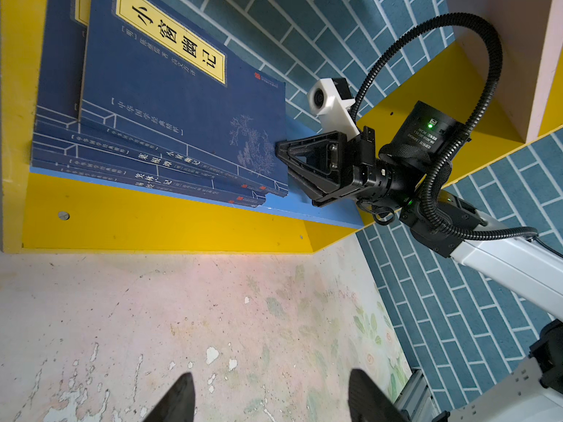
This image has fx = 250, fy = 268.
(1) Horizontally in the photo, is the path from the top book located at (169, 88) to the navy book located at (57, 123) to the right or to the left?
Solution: left
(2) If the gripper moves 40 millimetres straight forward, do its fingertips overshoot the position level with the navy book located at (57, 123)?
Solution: No
